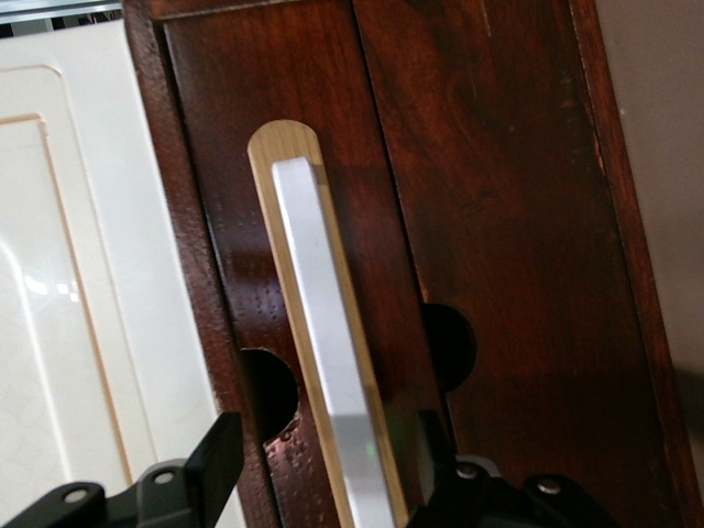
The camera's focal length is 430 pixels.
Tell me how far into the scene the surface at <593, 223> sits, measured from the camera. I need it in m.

About 0.196 m.

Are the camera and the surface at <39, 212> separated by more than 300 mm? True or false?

False.

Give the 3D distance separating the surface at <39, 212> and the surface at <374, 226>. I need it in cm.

About 13.7 cm.

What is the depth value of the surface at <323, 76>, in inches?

About 7.2 in.

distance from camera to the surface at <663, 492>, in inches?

About 7.9 in.

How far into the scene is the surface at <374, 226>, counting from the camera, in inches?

About 7.3 in.

